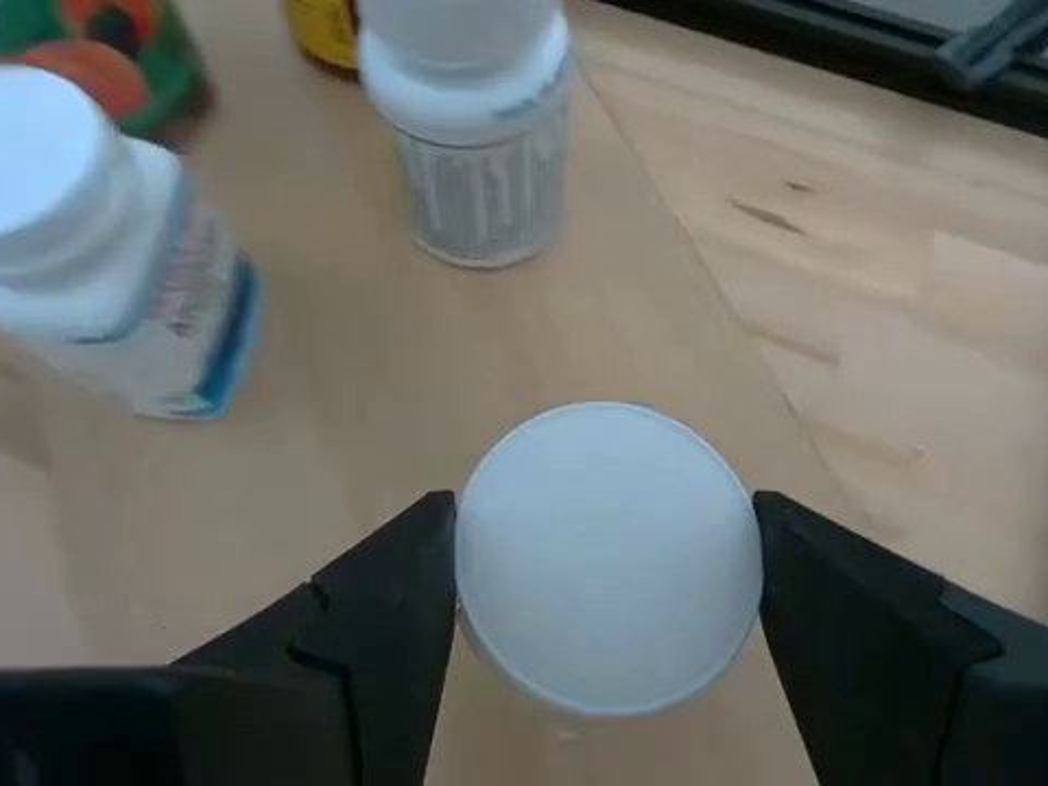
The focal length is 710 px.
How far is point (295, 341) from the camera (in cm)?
20.8
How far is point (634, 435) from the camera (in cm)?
10.4
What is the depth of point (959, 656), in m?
0.06
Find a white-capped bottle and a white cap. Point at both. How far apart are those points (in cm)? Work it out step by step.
White-capped bottle: pixel (466, 57), depth ~ 14.7 cm
White cap: pixel (610, 568), depth ~ 9.8 cm
Gap in the image plane ~ 9.8 cm
Depth gap = 14.7 - 9.8 = 4.9 cm
Total distance = sqrt(gap in the image plane**2 + depth gap**2) = sqrt(9.8**2 + 4.9**2) = 11.0 cm
